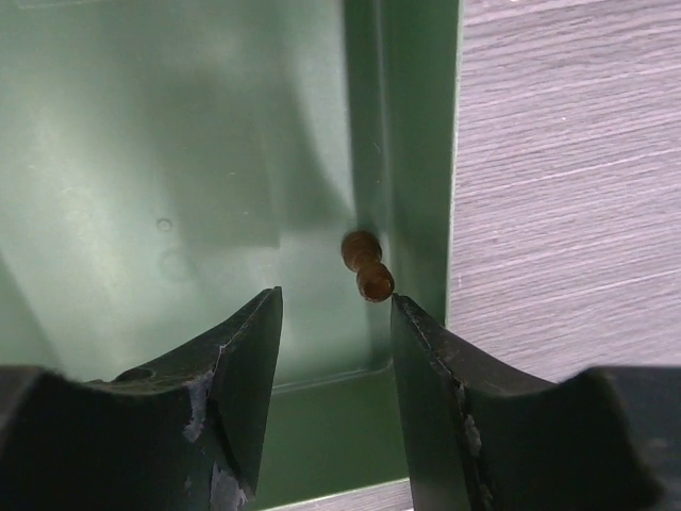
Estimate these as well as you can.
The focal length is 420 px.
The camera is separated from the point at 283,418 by 193mm.
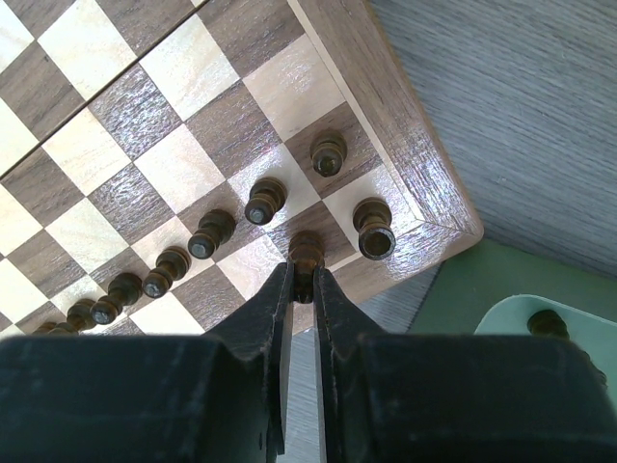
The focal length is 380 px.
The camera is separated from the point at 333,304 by 102mm.
